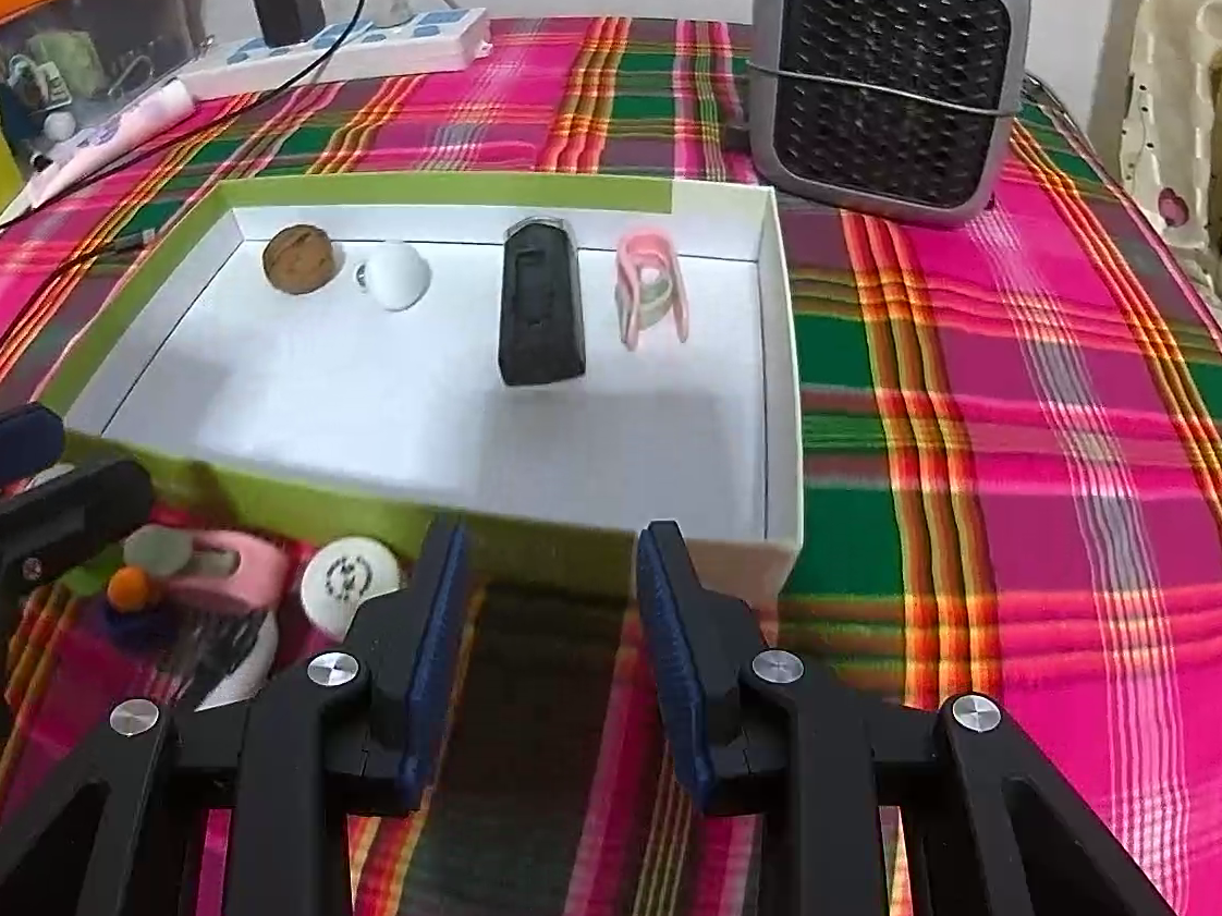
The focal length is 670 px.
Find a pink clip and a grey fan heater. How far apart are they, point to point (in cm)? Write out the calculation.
Pink clip: pixel (645, 297), depth ≈ 22.3 cm
Grey fan heater: pixel (892, 27), depth ≈ 20.4 cm
Offset across the image ≈ 14.3 cm
Depth offset = 22.3 − 20.4 = 1.9 cm
Total distance = √(offset across the image² + depth offset²) = √(14.3² + 1.9²) = 14.4 cm
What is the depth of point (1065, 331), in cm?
21.3
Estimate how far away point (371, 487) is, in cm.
19.5
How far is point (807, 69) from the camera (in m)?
0.231
